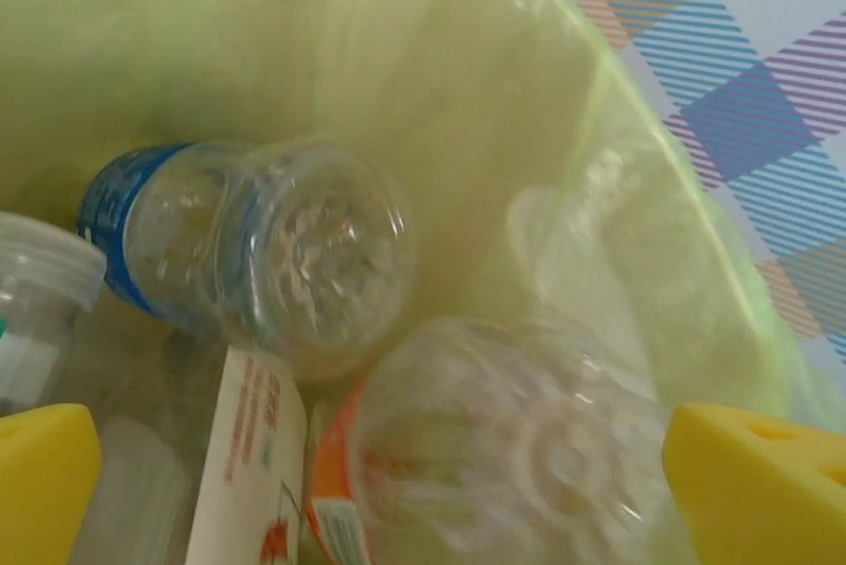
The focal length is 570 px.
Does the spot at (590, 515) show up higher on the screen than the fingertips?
No
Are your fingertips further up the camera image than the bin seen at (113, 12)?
No
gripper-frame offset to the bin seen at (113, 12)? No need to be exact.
Left by 78mm, up by 55mm, forward by 109mm
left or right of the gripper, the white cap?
Left
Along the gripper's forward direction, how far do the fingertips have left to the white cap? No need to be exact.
68mm
